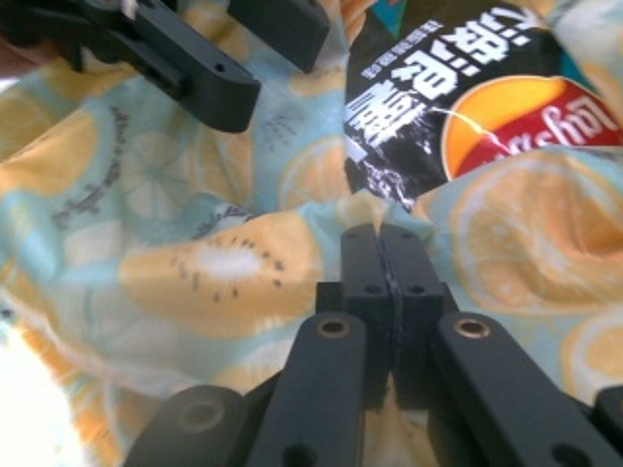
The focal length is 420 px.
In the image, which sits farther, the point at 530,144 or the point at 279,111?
the point at 279,111

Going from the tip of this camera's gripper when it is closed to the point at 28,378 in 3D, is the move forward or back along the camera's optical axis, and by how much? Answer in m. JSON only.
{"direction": "forward", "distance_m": 0.063}

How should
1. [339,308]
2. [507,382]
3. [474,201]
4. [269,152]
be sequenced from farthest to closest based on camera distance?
[269,152], [474,201], [339,308], [507,382]

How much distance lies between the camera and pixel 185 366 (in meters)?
0.099

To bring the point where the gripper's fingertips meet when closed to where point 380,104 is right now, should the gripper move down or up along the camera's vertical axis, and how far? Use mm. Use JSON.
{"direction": "up", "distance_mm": 46}

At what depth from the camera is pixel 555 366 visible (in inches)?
2.99

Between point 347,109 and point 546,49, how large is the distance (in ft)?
0.210

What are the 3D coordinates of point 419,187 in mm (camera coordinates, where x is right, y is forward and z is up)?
(27, 104, 11)

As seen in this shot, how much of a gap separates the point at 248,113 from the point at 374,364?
3.41 inches

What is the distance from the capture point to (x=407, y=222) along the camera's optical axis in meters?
0.094

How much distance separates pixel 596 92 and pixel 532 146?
0.028 metres

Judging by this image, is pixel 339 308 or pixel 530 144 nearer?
pixel 339 308

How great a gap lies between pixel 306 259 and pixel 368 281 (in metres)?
0.021

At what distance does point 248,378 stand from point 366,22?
0.420 ft

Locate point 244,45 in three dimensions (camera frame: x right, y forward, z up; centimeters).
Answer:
(-2.5, 16.3, 7.2)

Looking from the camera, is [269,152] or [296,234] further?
[269,152]

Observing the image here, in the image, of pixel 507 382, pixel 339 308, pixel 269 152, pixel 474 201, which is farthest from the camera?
pixel 269 152

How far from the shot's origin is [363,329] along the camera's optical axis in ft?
0.213

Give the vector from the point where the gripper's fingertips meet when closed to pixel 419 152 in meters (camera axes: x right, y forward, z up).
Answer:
(0.015, 0.006, 0.029)

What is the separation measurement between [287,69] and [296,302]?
97 mm

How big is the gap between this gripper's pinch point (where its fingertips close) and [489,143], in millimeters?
46

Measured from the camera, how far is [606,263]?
0.277 ft

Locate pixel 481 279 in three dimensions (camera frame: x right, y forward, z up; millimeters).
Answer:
(37, 90, -10)

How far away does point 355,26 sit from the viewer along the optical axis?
0.153 metres

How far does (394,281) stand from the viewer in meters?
0.077

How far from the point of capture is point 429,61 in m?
0.133

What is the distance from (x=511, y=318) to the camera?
0.084 m
